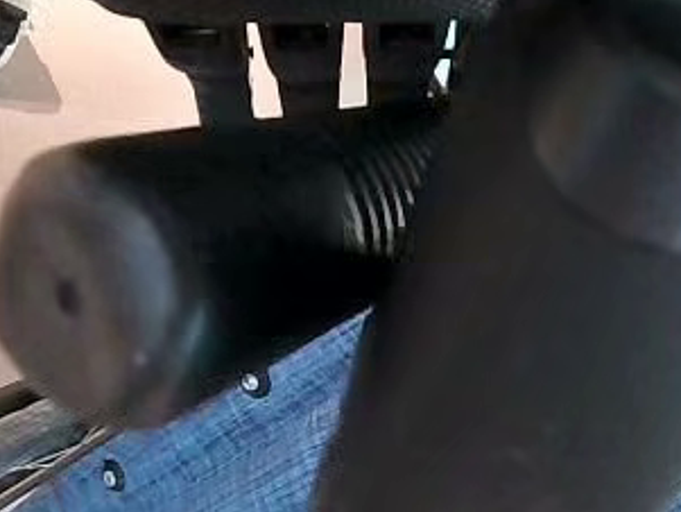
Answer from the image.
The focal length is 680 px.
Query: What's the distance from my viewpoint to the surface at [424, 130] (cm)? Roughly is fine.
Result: 8 cm.
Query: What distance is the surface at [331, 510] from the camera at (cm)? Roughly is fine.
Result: 7 cm.
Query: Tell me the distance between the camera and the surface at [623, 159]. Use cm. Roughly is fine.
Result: 4 cm.
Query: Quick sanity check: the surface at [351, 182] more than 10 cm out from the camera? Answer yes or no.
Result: No.
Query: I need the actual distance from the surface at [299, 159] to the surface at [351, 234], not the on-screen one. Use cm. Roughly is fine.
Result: 1 cm.
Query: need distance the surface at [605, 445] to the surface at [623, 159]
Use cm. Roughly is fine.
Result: 2 cm.
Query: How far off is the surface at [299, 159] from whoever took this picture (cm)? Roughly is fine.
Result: 7 cm.
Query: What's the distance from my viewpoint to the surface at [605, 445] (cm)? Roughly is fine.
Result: 5 cm.
